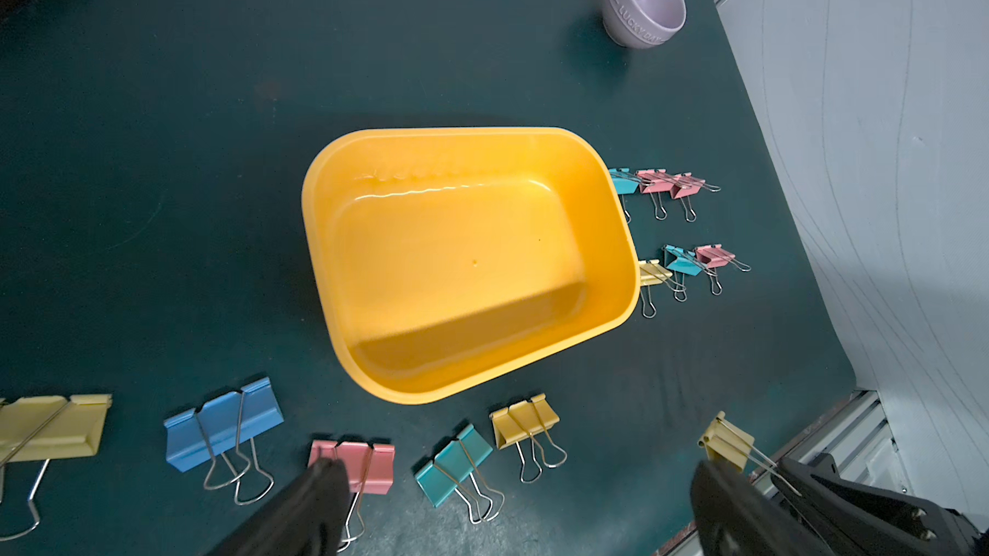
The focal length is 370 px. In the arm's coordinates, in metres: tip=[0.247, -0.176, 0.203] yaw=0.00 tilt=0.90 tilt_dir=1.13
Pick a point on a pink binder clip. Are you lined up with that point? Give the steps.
Pink binder clip: at (714, 257)
Spot straight below the gripper: (389, 431)
Gap right in the picture ≈ 0.370 m
Gap up in the picture ≈ 0.180 m
Picture right, in the arm's axes = (cos(yaw), sin(yaw)) = (cos(0.00), sin(0.00)) = (1.000, 0.000)
Picture up, in the arm's axes = (-sin(yaw), cos(yaw)) = (0.000, 1.000)
Move = gap right × picture right + gap up × picture up = 0.370 × (1.000, 0.000) + 0.180 × (0.000, 1.000) = (0.370, 0.180) m
Target = tip + move = (0.247, -0.176) + (0.370, 0.180) = (0.617, 0.004) m
Distance to move = √(0.370² + 0.180²) = 0.411 m
Lined up (within 0.02 m)? 0.411 ≥ 0.02, so no
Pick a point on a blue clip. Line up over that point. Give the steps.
Blue clip: at (455, 465)
Spot straight below the gripper: (389, 431)
Gap right in the picture ≈ 0.047 m
Gap up in the picture ≈ -0.022 m
Picture right, in the arm's axes = (cos(yaw), sin(yaw)) = (cos(0.00), sin(0.00)) = (1.000, 0.000)
Picture up, in the arm's axes = (-sin(yaw), cos(yaw)) = (0.000, 1.000)
Move = gap right × picture right + gap up × picture up = 0.047 × (1.000, 0.000) + (-0.022) × (0.000, 1.000) = (0.047, -0.022) m
Target = tip + move = (0.247, -0.176) + (0.047, -0.022) = (0.294, -0.198) m
Distance to move = √(0.047² + (-0.022)²) = 0.052 m
Lined up before moving (within 0.02 m)? 0.052 ≥ 0.02, so no
